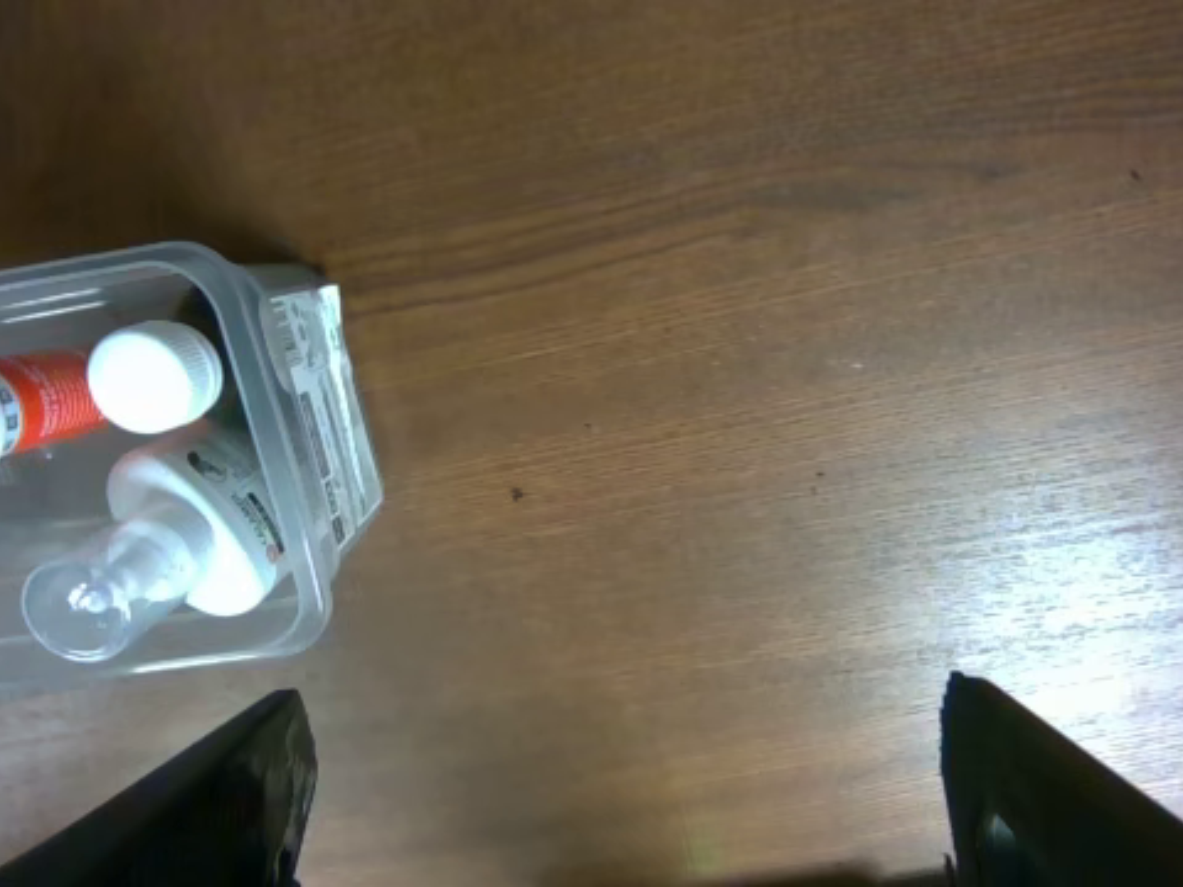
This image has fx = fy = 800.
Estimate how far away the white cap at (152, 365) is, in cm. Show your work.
Actual size ≈ 2.9 cm
Edge pixels: (139, 326), (172, 427)
Size in pixels = sqrt((172 - 139)^2 + (427 - 326)^2) = 106 px
Depth = focal length * actual size / size in pixels = 800 * 2.9 / 106 = 21.9 cm
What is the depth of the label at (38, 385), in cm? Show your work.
Actual size ≈ 2.6 cm
Edge pixels: (30, 355), (54, 440)
Size in pixels = sqrt((54 - 30)^2 + (440 - 355)^2) = 88 px
Depth = focal length * actual size / size in pixels = 800 * 2.6 / 88 = 23.6 cm
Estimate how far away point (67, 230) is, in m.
0.330
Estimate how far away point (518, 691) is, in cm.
37.0
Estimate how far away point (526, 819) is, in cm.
38.8
